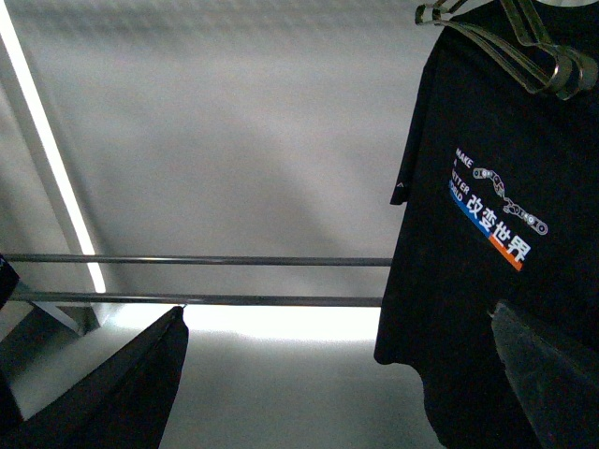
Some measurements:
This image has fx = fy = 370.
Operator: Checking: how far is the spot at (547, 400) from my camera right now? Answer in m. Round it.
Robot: 0.08 meters
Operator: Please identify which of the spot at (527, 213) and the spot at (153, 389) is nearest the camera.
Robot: the spot at (153, 389)
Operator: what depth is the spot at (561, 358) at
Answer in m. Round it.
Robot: 0.08 meters
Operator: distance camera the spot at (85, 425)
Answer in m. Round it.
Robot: 0.06 meters
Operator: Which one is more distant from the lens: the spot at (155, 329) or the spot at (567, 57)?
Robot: the spot at (567, 57)
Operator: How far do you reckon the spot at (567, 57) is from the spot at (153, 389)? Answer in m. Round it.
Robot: 0.37 meters
